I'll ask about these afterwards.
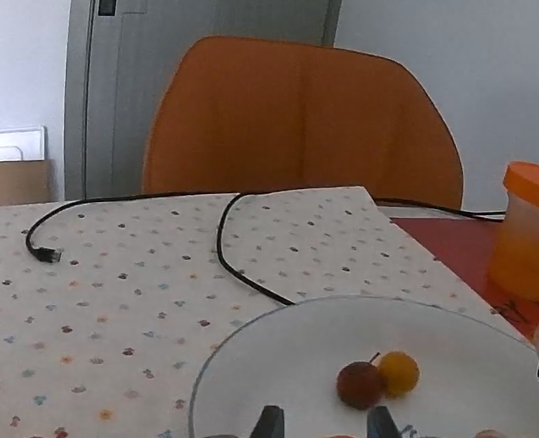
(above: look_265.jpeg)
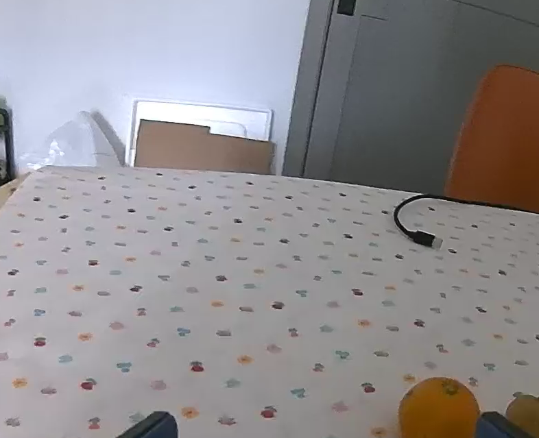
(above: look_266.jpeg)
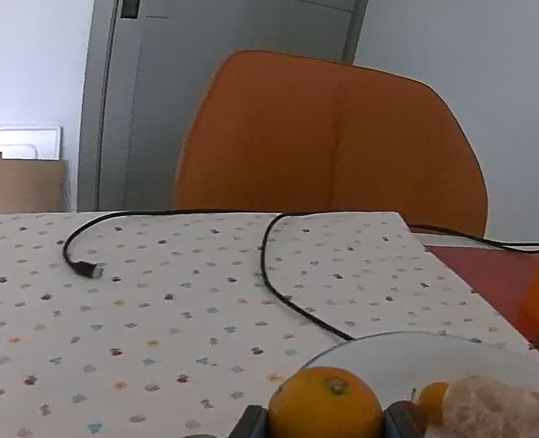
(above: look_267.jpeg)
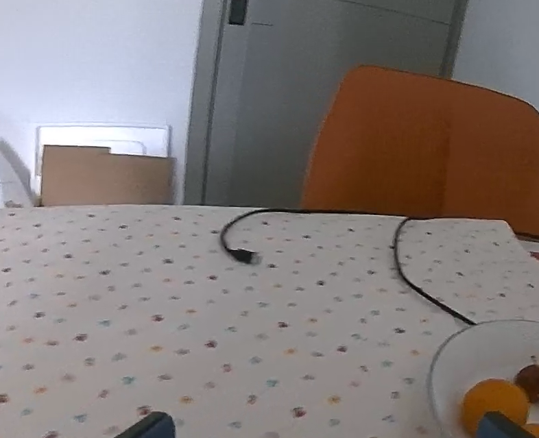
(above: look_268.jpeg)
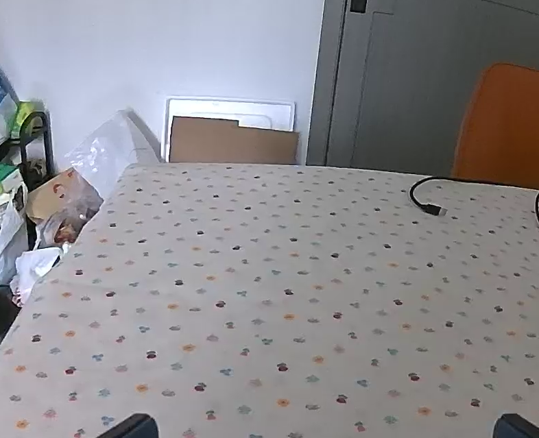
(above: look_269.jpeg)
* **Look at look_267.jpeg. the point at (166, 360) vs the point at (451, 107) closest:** the point at (166, 360)
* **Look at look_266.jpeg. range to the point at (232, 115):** 168 centimeters
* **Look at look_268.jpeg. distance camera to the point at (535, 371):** 30 centimeters
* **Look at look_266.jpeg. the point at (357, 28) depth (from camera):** 156 centimeters
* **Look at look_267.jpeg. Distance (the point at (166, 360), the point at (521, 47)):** 107 centimeters
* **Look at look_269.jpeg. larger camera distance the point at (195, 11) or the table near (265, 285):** the point at (195, 11)
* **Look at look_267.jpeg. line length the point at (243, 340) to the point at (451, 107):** 112 centimeters
